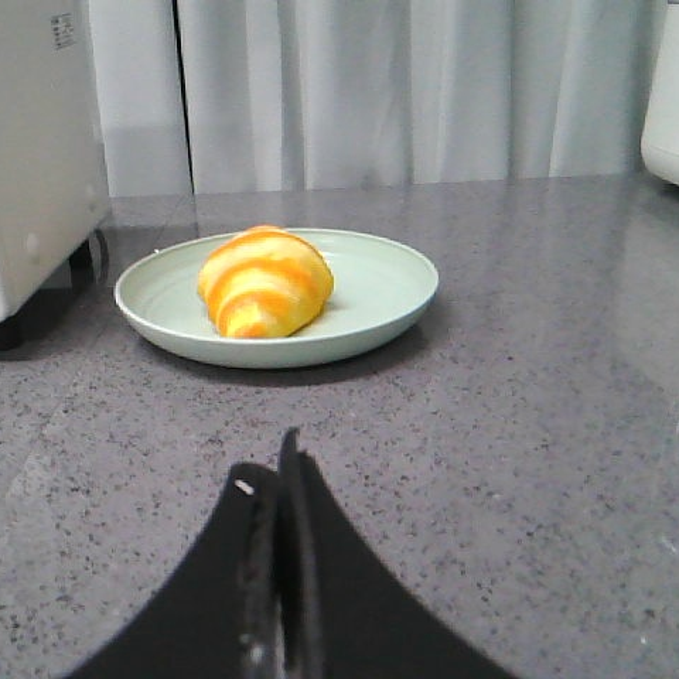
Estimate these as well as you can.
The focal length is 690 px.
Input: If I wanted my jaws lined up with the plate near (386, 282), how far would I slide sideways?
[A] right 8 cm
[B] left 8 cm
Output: A
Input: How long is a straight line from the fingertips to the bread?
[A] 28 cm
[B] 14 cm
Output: A
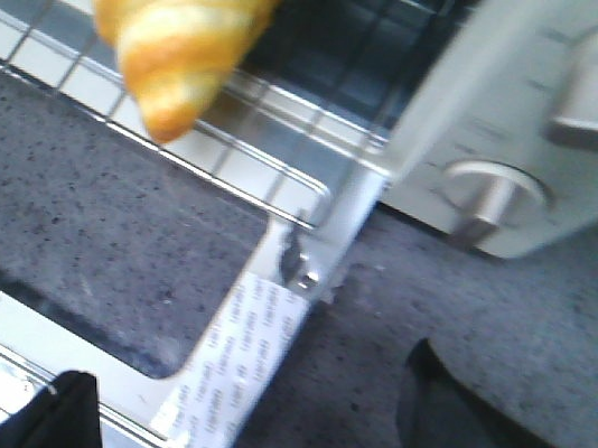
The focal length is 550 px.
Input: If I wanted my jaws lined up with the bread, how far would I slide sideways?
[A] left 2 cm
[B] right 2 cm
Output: A
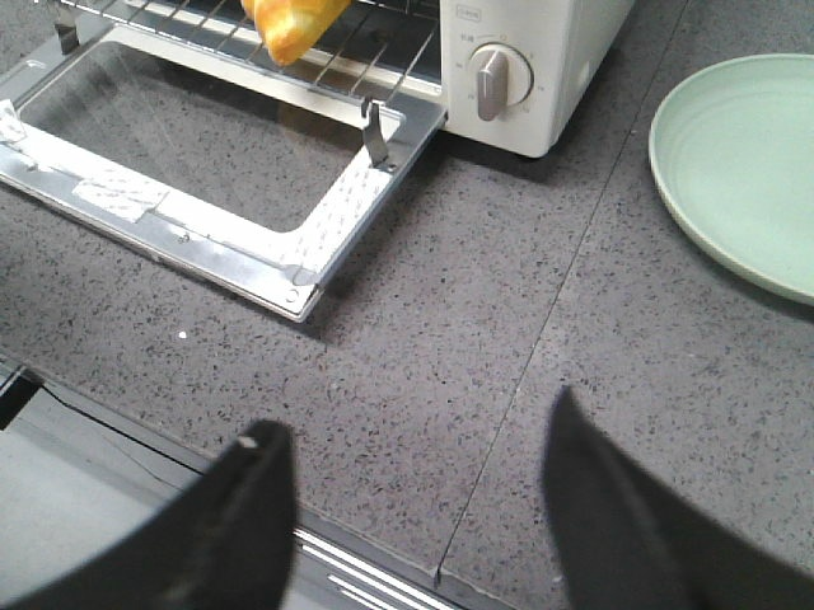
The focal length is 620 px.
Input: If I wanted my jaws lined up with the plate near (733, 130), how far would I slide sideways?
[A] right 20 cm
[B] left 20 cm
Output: A
